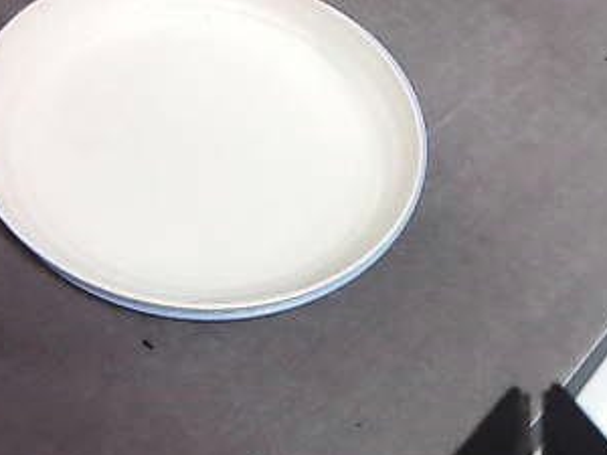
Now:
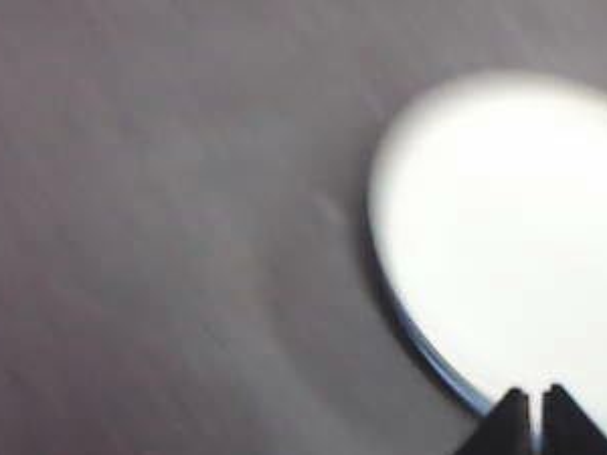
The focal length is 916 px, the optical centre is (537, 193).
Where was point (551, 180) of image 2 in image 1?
[173, 52]
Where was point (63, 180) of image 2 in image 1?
out of view
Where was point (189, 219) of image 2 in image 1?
out of view
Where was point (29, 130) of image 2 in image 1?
out of view
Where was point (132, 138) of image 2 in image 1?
out of view
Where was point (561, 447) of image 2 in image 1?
on the gripper
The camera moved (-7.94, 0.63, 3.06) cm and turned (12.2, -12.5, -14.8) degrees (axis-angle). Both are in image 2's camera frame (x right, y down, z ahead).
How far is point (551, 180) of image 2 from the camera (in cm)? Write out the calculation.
Same point in image 1: (173, 52)
Lens distortion: small
With the camera's turn undone = (173, 52) rotated by (-12.2, 12.5, 14.8) degrees = (412, 192)
Shift in x = 412 - 551 = -139 px
Pixels from centre = 412 - 537 = -125 px
Depth = (focal length · move right - pixels from centre · move ahead) / shift = (916 · (-7.94) - (-125) · 3.06) / (-139) = (-7273.04 - (-382.5)) / (-139) = -6890.54 / (-139) = 49.6 cm
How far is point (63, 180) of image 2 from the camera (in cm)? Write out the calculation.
Same point in image 1: out of view, so can't triangulate
Estimated depth ≈ 43.3 cm
